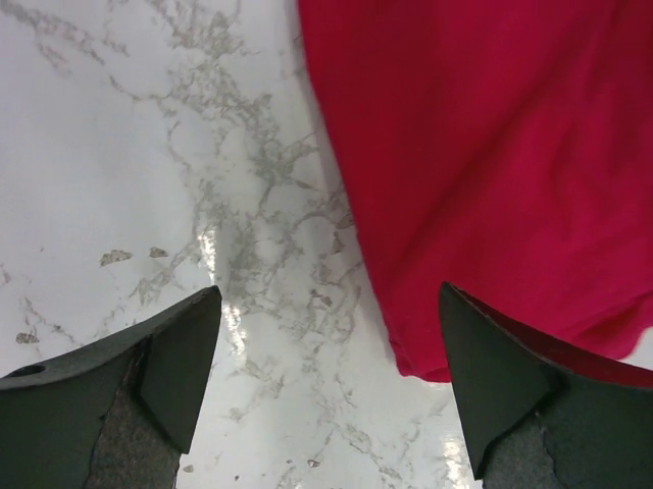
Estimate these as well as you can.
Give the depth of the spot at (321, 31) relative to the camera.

about 18.1 cm

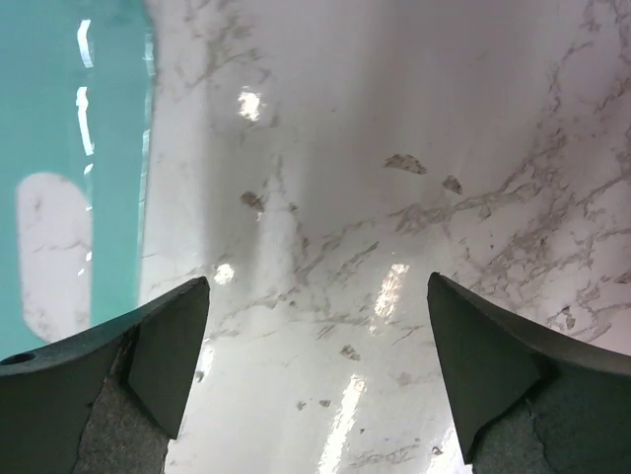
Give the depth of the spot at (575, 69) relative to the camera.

about 13.7 cm

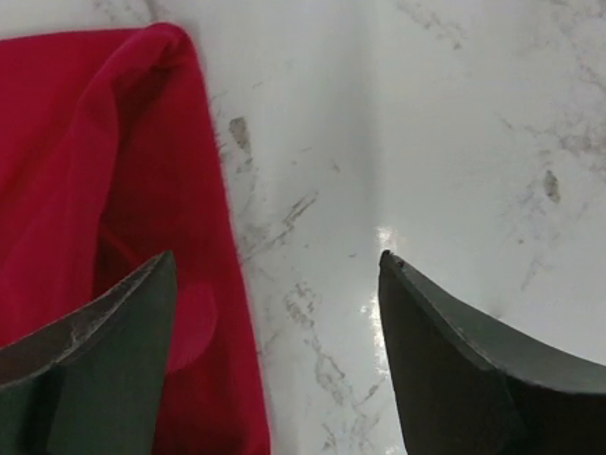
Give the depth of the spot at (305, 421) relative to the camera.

about 23.8 cm

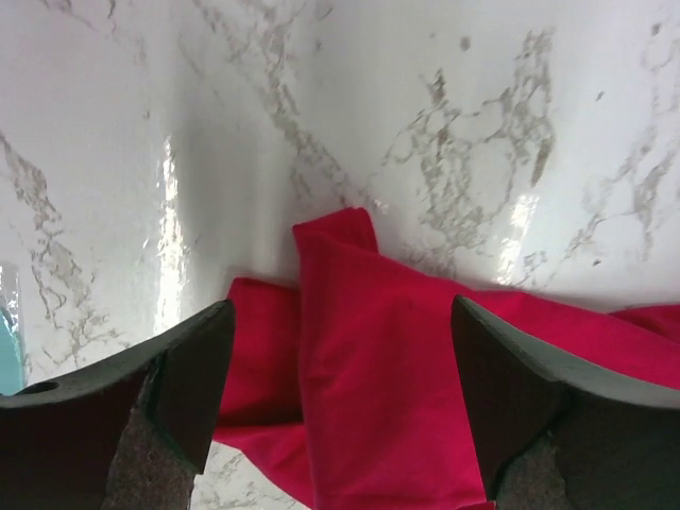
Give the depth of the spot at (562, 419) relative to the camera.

about 7.2 cm

